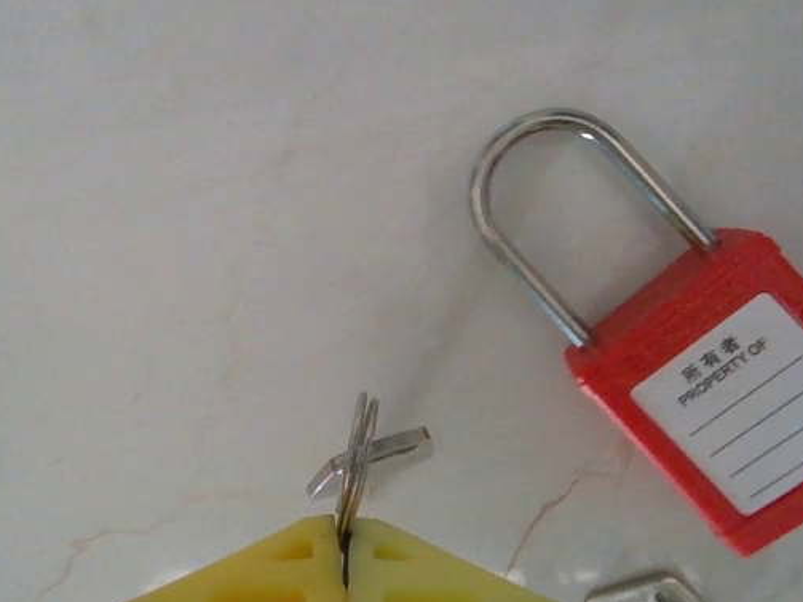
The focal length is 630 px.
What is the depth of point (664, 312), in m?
0.108
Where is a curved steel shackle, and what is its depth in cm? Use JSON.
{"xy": [545, 120], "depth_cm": 12.0}
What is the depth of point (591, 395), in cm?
11.3
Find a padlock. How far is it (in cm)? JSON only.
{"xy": [719, 368], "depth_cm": 10.7}
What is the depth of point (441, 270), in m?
0.134
